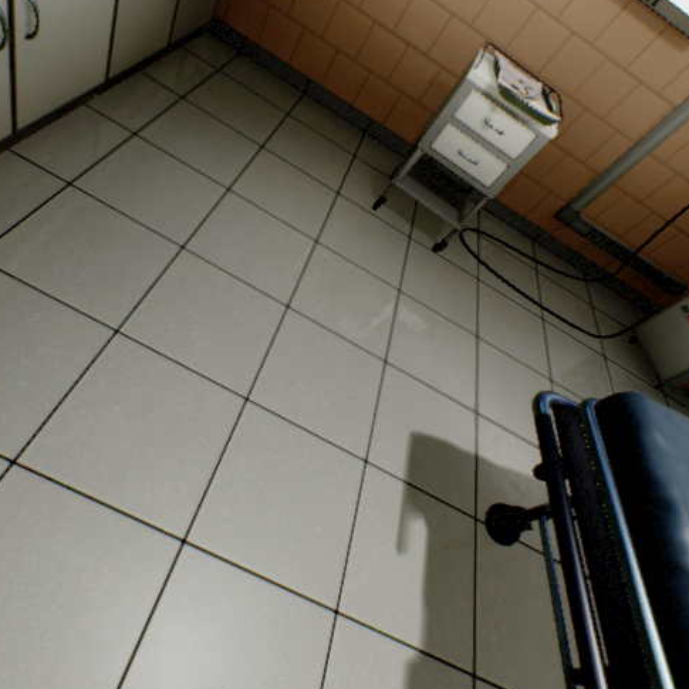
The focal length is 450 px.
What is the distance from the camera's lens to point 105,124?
1957mm

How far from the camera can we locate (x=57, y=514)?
113 centimetres

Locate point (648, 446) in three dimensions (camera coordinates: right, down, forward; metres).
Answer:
(0.70, 0.23, 1.15)

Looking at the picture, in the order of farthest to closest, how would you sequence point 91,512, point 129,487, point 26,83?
1. point 26,83
2. point 129,487
3. point 91,512

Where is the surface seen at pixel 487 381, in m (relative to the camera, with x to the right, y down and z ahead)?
(0.70, 0.18, 2.35)

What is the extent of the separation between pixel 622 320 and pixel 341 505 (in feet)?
9.65

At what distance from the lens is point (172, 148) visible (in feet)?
6.88

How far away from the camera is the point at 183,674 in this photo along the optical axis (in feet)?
3.67

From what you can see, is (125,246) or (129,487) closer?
(129,487)

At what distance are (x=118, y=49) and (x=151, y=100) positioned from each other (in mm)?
316

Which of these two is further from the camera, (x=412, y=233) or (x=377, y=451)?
(x=412, y=233)

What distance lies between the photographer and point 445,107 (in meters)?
2.21

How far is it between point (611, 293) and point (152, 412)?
11.8 ft

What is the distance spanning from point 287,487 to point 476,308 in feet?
5.35

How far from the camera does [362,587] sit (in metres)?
1.47

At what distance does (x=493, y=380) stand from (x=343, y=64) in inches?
87.3

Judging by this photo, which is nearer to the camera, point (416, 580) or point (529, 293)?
point (416, 580)

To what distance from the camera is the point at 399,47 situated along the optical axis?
2793mm

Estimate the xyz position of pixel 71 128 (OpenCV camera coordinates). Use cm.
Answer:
(-120, -95, 184)

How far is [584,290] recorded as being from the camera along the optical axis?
353cm

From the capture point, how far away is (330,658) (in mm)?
1314

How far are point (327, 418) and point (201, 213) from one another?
41.9 inches

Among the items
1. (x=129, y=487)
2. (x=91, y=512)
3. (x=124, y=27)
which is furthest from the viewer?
(x=124, y=27)
